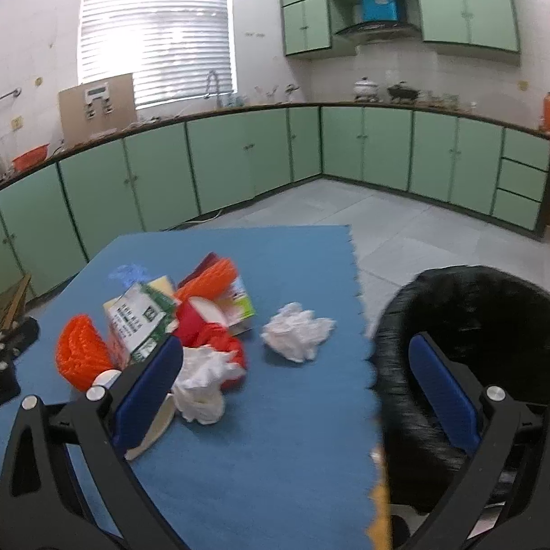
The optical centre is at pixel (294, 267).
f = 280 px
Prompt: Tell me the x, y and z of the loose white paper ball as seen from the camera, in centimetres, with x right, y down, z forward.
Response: (0.1, 7.6, 28.1)

